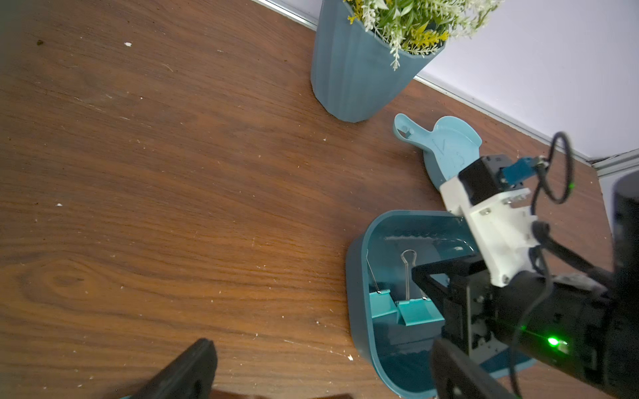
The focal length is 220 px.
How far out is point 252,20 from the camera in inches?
12.52

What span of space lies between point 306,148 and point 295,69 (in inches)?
4.61

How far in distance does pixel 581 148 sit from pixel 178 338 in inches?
34.80

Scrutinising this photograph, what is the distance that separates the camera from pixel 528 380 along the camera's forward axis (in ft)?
1.090

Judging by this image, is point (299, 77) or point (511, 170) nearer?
point (511, 170)

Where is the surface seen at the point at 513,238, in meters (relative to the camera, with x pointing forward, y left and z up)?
(0.180, -0.155, -0.020)

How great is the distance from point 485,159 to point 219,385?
295 millimetres

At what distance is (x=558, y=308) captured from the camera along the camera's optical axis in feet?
0.468

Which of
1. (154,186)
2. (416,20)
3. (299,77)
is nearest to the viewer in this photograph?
(416,20)

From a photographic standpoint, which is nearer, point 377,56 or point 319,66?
point 377,56

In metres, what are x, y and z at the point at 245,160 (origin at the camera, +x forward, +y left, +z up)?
(0.265, 0.088, 0.056)

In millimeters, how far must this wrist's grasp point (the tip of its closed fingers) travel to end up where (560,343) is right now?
154

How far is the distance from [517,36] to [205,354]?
55.3 cm

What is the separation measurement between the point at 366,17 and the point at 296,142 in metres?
0.149

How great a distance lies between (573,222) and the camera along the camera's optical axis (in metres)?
0.483

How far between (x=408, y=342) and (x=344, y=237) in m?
0.141

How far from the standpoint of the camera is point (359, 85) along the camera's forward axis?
254mm

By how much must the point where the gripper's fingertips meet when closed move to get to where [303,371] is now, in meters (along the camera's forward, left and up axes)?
(0.139, 0.017, -0.106)

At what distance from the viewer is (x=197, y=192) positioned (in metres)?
0.240

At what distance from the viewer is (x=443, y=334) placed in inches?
7.55

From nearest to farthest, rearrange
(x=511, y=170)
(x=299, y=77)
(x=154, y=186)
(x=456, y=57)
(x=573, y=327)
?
(x=573, y=327)
(x=511, y=170)
(x=154, y=186)
(x=299, y=77)
(x=456, y=57)

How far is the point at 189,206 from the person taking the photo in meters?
0.234

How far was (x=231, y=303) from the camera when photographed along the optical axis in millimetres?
227

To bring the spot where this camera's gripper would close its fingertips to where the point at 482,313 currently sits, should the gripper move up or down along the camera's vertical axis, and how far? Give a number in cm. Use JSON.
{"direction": "down", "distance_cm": 2.3}

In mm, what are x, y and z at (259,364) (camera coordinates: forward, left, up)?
(222, 59, -142)

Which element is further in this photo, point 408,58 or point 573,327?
point 408,58

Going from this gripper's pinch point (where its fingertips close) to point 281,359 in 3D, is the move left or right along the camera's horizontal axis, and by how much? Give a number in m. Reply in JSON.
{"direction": "left", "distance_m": 0.039}
